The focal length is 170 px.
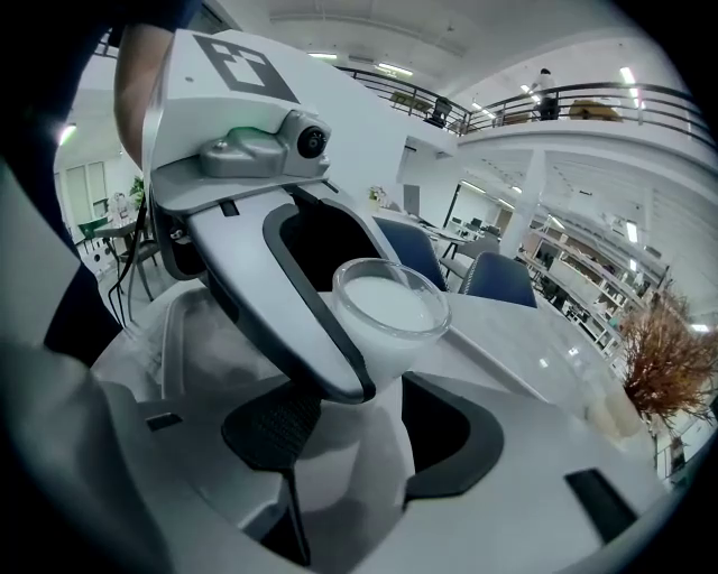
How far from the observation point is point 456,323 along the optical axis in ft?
0.815

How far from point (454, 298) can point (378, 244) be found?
0.269 meters

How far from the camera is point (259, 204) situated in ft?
0.266

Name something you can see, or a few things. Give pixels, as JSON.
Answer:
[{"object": "cup", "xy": [389, 305]}]

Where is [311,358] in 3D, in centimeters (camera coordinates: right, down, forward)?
(-2.2, 3.1, 7.1)

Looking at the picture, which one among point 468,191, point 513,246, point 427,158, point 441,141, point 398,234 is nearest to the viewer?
point 398,234

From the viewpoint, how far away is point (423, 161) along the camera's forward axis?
395.0 centimetres

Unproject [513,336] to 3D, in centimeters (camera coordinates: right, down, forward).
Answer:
(28.6, 9.0, 24.6)

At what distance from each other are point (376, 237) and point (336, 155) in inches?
105.45

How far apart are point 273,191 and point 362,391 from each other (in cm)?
12.8

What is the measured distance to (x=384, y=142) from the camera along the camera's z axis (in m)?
2.043

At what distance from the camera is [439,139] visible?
2.983 m

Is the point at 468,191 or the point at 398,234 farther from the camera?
the point at 468,191

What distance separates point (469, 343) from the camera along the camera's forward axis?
166 millimetres

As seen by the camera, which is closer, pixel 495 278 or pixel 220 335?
pixel 220 335

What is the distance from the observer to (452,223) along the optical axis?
5812mm

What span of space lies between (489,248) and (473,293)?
1408 millimetres

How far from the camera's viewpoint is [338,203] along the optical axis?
0.392ft
